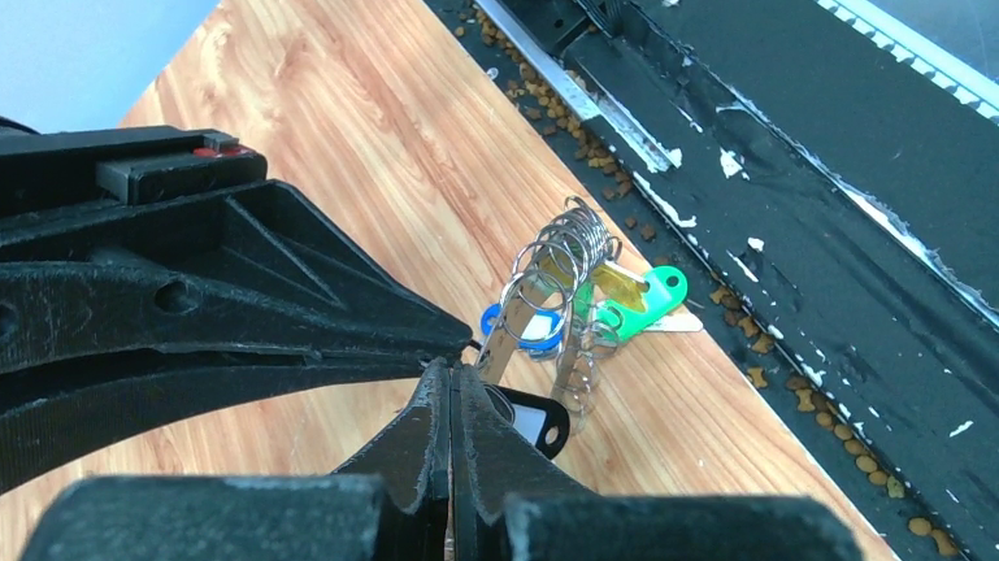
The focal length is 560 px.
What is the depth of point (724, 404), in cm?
25.3
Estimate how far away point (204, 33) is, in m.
0.561
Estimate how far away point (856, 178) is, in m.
0.245
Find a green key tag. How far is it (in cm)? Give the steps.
Position in the image: (668, 285)
Edges: (609, 325), (682, 275)
Size in the image = √((682 - 609)² + (325 - 275)²) = 88 px
Physical size ≈ 4.5 cm
Depth = focal length × physical size / size in the image = 560 × 4.5 / 88 = 28.6 cm
